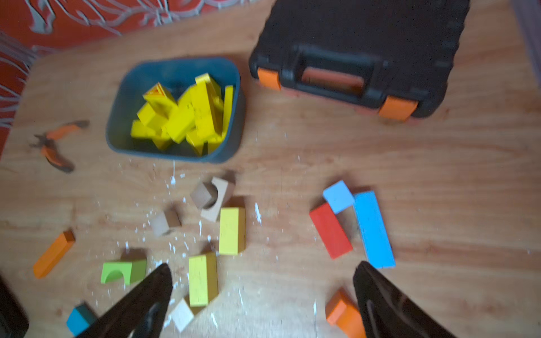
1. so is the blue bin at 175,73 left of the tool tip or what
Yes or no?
Yes.
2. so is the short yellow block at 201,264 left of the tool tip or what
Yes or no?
Yes.
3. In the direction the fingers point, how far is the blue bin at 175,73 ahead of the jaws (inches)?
13.1 in.
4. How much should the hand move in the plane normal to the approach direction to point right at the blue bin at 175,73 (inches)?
Left: 6.9 in, up: 2.9 in.
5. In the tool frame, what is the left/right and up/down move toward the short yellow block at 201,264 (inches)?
Left: 3.7 in, down: 6.1 in.
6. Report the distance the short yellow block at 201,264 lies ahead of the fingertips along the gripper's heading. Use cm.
12.3 cm.
